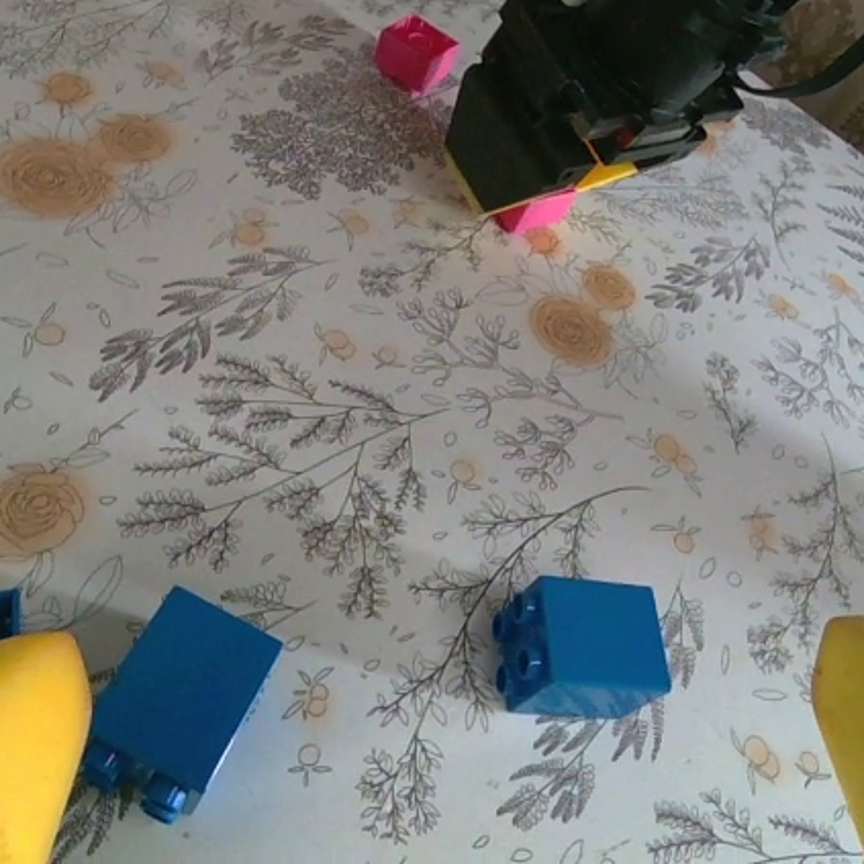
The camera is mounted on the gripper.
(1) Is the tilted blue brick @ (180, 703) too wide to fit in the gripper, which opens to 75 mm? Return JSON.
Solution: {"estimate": false}
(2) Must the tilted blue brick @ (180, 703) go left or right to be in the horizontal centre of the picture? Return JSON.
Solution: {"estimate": "right"}
